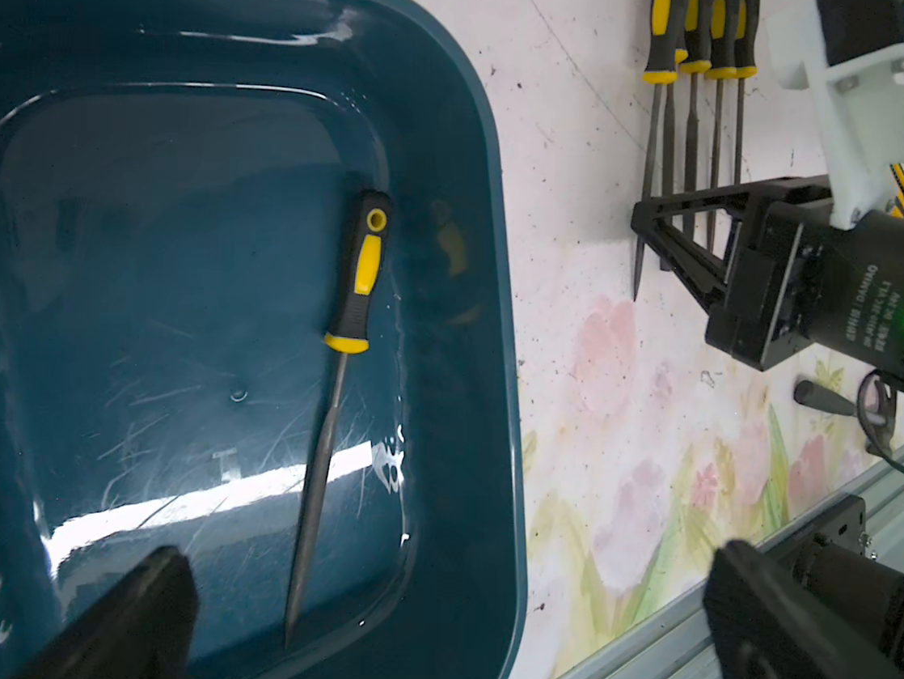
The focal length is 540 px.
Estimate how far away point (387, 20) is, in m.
0.170
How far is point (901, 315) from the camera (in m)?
0.201
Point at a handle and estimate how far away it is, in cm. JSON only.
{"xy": [346, 338], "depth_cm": 21.7}
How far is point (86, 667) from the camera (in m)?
0.069
